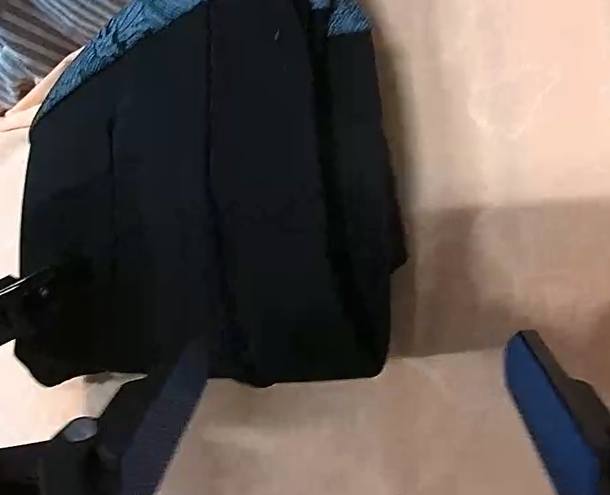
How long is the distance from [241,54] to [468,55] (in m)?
0.10

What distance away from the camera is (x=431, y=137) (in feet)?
0.58

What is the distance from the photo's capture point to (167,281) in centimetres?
18.5

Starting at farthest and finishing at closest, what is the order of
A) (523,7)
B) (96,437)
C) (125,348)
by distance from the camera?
1. (125,348)
2. (523,7)
3. (96,437)

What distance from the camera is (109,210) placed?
0.21m

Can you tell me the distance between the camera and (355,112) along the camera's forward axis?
156 mm

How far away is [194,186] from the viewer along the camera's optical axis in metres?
0.17

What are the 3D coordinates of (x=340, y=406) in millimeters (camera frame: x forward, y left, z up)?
(185, -14, -68)

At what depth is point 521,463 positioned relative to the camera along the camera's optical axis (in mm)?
146

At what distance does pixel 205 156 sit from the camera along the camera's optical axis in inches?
6.67

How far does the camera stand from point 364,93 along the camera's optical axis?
0.15 m

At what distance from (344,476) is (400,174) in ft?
0.45

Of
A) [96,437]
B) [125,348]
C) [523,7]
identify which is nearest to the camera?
[96,437]

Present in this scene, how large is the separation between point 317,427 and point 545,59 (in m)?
0.19

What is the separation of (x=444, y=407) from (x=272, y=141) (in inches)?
4.75

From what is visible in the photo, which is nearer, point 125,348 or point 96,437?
point 96,437

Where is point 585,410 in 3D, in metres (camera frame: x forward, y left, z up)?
(0.073, -0.055, -0.034)

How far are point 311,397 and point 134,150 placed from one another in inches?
5.37

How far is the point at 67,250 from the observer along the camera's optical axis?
231 millimetres

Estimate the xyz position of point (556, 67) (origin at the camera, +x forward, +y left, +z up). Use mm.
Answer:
(149, -100, 72)

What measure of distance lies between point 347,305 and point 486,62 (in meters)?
0.12

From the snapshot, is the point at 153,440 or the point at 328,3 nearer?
the point at 153,440

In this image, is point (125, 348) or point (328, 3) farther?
point (125, 348)
